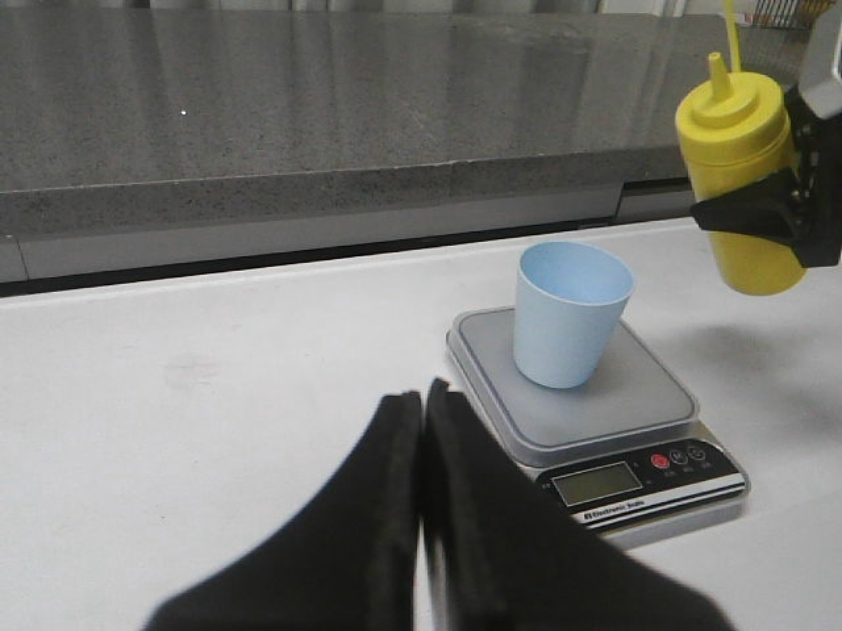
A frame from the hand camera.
Work out the camera-relative left/right, up/down and forward/back move that takes the cup located at (574, 285) to the spot where the scale located at (619, 446) is.
=> right: 2.2 cm, down: 10.5 cm, back: 2.8 cm
In the displayed image, does the bottle lie down or up relative to the scale located at (619, 446)?
=> up
Moving the cup horizontally to reach the bottle: right or left?
=> right
width of the cup less than 3 cm? Yes or no?
=> no
